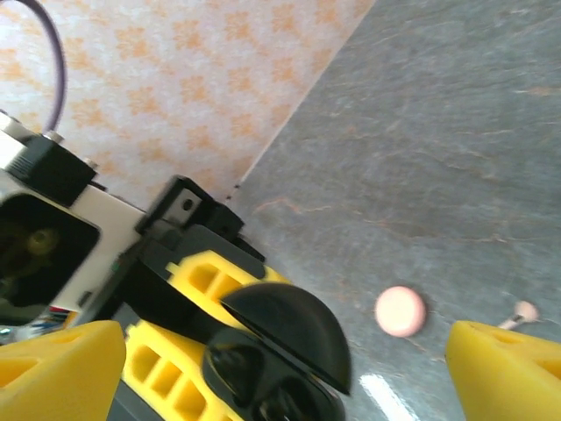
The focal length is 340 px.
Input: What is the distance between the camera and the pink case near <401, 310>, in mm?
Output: 334 millimetres
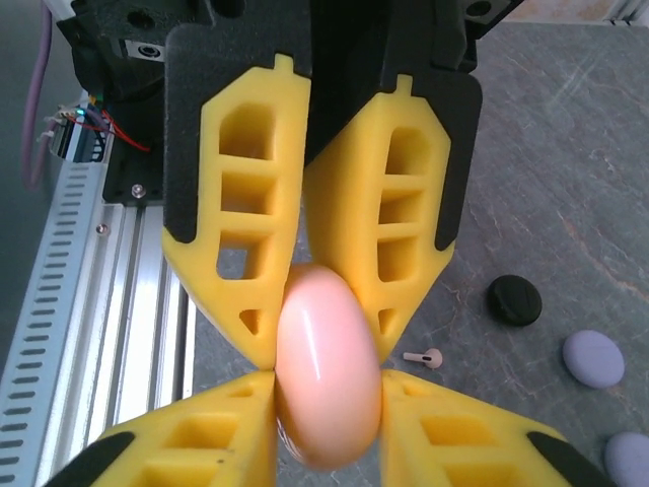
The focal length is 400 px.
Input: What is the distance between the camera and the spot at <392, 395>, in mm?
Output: 77 millimetres
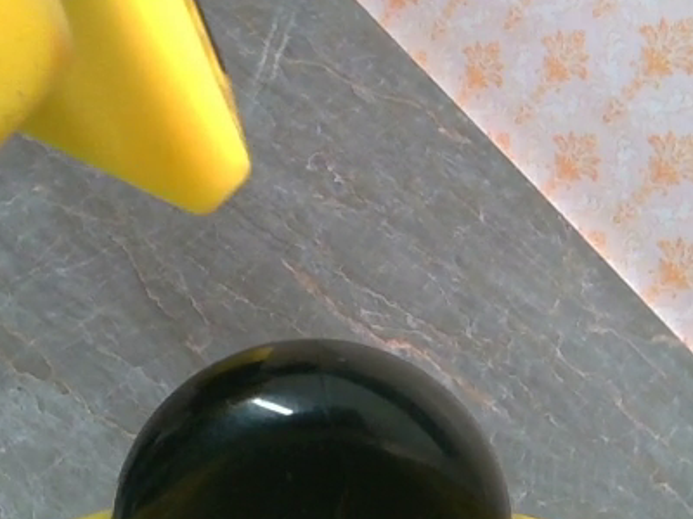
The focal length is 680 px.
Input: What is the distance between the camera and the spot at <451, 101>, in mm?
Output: 730 millimetres
